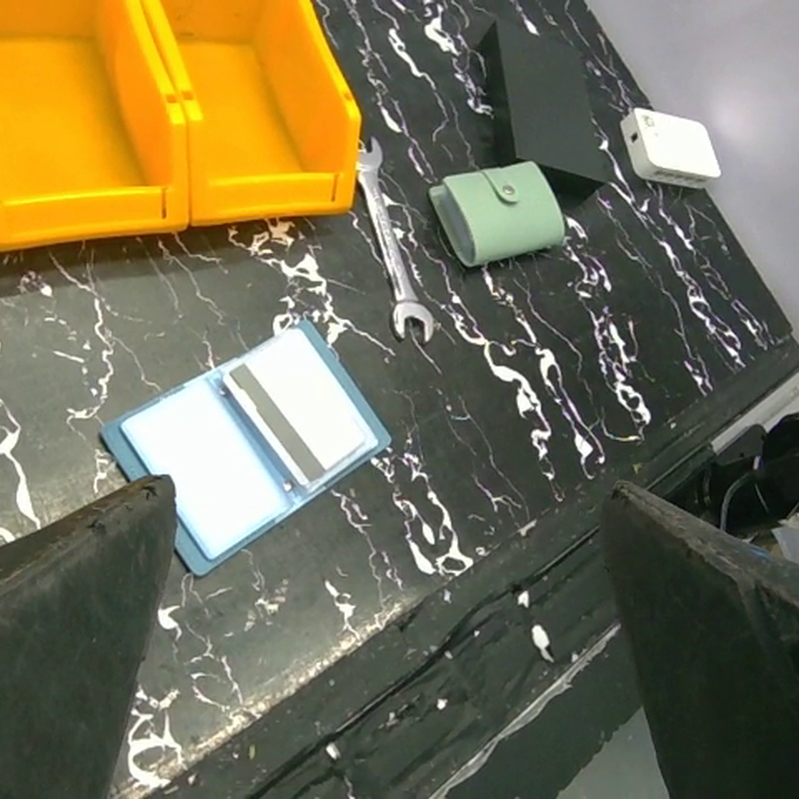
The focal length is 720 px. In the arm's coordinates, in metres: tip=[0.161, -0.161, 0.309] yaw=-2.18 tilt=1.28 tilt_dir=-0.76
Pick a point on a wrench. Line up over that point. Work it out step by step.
Wrench: pixel (411, 312)
Spot straight below the gripper: (151, 612)
Offset right in the picture ~ 0.161 m
Offset up in the picture ~ 0.225 m
Picture right, in the arm's axes = (cos(yaw), sin(yaw)) = (cos(-2.18), sin(-2.18)) = (-0.572, -0.820)
Picture up, in the arm's axes = (-sin(yaw), cos(yaw)) = (0.820, -0.572)
Move = offset right * picture right + offset up * picture up = 0.161 * (-0.572, -0.820) + 0.225 * (0.820, -0.572) = (0.092, -0.261) m
Goal = tip + move = (0.161, -0.161) + (0.092, -0.261) = (0.253, -0.422) m
Distance to move = sqrt(0.092**2 + (-0.261)**2) = 0.277 m
Lined up already (within 0.02 m)? 0.277 >= 0.02, so no
